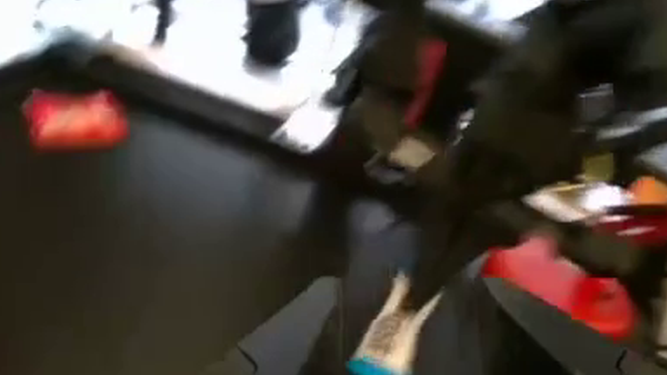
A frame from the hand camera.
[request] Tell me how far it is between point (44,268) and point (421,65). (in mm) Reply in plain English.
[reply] It's about 389 mm.
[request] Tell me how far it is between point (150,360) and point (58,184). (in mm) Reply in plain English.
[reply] ~207 mm
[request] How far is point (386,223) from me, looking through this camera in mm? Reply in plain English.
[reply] I'd estimate 584 mm.
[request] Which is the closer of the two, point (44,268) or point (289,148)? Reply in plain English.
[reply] Point (44,268), by the look of it.
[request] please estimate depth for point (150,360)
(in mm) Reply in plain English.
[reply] Roughly 357 mm.
